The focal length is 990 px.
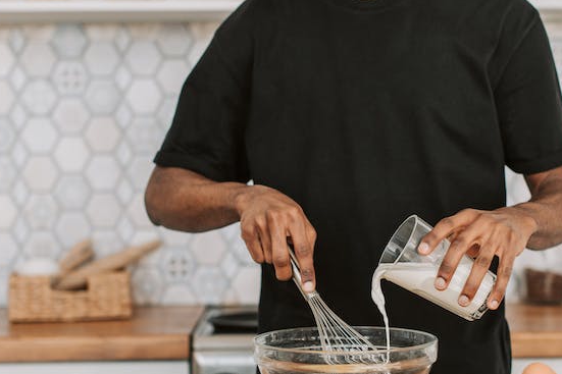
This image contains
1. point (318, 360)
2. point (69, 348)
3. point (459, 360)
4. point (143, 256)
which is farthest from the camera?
point (143, 256)

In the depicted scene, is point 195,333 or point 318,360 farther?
point 195,333

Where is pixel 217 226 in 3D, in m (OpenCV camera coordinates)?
(-0.11, 0.07, 1.79)

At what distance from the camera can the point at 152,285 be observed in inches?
121

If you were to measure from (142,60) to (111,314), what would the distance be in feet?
2.64

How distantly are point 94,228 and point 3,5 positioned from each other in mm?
723

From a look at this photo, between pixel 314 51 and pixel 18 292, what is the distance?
1.29m

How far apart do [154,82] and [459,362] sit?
63.7 inches

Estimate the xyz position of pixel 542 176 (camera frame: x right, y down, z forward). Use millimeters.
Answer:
(482, -19, 1815)

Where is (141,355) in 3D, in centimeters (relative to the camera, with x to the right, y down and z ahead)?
(-34, 42, 246)

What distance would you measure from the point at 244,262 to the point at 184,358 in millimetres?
625

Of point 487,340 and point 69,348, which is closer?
point 487,340

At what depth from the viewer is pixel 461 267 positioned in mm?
1398

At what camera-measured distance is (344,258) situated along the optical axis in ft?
5.90

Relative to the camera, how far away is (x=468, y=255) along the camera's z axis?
140 centimetres

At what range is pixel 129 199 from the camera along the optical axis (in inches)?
120

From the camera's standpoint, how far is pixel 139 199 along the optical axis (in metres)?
3.06

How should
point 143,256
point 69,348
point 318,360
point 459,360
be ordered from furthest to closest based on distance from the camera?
point 143,256 → point 69,348 → point 459,360 → point 318,360

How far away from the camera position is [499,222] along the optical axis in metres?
1.39

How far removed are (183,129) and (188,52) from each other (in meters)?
1.25

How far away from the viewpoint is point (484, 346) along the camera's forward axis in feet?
5.77

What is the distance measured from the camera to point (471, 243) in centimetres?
133
